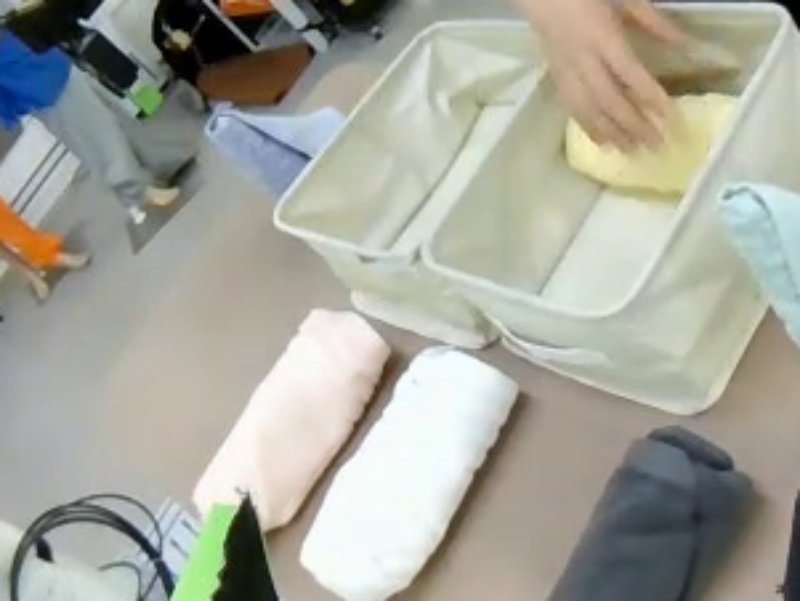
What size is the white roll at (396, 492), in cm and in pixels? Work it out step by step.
Physical size ≈ 20.6 cm
Opposite edges: (341, 594), (472, 357)
Apparent size = √((472 − 341)² + (594 − 357)²) = 271 px
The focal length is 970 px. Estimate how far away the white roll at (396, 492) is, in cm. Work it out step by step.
Distance = focal length × physical size ÷ apparent size = 970 × 20.6 ÷ 271 = 73.7 cm
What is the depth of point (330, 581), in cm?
67.9
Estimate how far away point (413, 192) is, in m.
0.997
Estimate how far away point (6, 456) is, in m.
3.088
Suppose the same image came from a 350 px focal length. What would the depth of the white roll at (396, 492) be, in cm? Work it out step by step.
Distance = focal length × physical size ÷ apparent size = 350 × 20.6 ÷ 271 = 26.6 cm
